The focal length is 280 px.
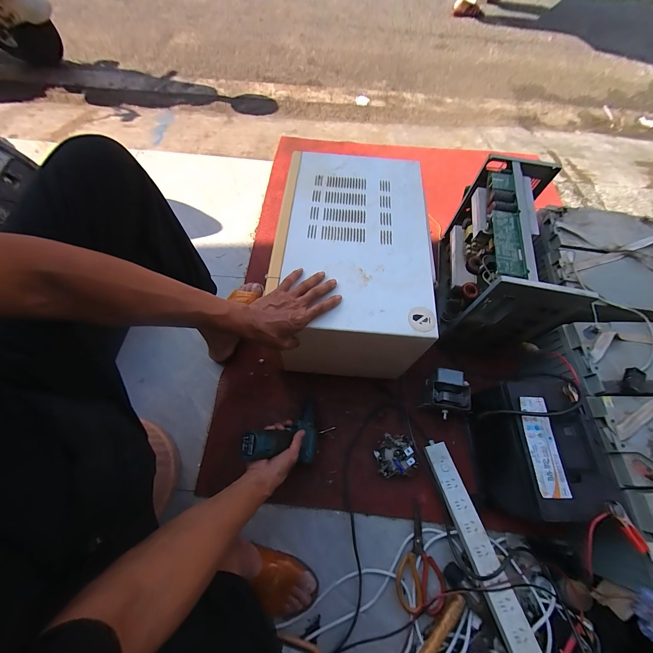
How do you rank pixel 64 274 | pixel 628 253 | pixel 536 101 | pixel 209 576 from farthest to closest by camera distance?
1. pixel 536 101
2. pixel 628 253
3. pixel 209 576
4. pixel 64 274

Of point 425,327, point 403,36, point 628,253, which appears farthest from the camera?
point 403,36

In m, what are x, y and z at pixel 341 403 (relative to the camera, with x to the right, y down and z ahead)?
(0.039, 0.205, 0.754)

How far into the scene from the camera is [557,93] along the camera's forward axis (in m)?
1.516

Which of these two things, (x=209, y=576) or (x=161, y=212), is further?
(x=161, y=212)

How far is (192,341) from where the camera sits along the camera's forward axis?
32.02 inches

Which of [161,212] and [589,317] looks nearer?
[161,212]

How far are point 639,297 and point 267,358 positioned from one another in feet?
3.044

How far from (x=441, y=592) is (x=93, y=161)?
1025 millimetres

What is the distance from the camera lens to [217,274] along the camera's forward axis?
0.926 metres

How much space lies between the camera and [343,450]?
27.76 inches

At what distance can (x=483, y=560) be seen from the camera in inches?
22.38

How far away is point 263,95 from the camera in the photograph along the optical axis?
4.866 feet

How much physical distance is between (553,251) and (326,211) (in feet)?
2.008

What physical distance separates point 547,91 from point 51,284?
2.273 m

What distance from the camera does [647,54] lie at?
5.430ft

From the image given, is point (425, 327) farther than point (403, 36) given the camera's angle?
No

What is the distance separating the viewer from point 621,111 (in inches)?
58.83

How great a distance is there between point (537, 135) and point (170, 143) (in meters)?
1.710

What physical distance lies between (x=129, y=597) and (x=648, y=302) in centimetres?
108.2

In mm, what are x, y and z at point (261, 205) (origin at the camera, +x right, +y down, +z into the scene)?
(-247, -459, 1076)

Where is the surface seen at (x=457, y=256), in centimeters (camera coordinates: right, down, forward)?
(38.2, -20.4, 82.5)

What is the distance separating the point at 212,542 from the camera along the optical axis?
371 mm
